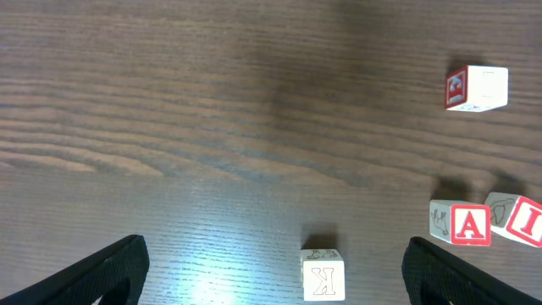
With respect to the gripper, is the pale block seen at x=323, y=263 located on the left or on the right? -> right
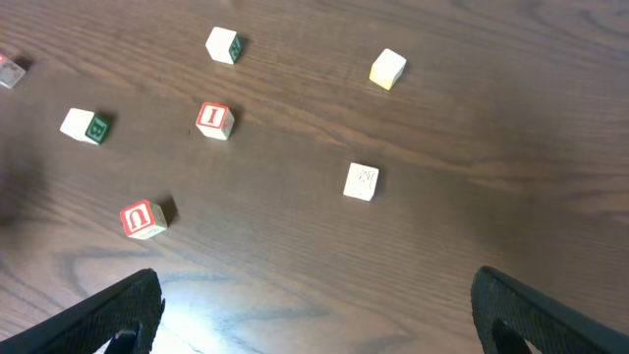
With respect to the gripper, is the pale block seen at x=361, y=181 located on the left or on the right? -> right
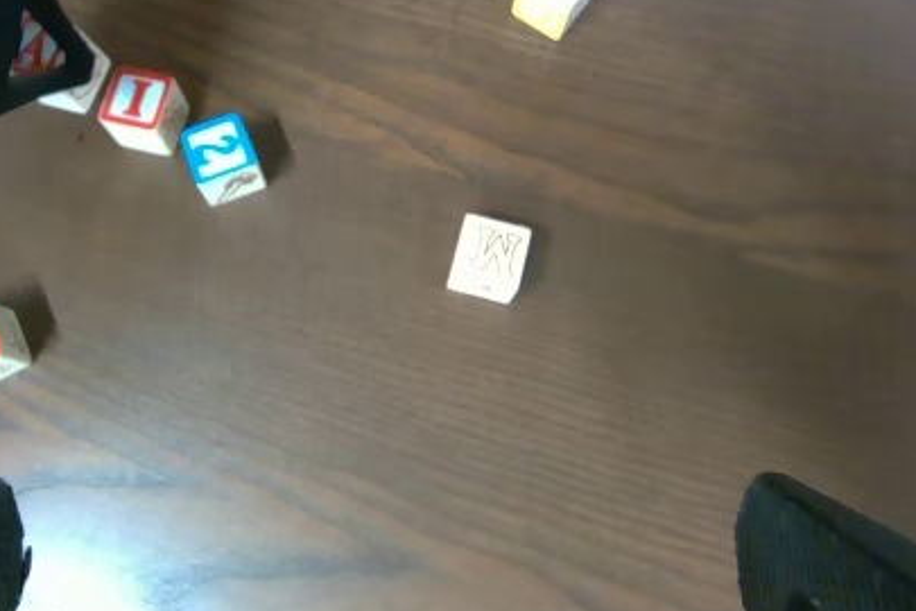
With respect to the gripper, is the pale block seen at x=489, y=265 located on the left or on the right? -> right
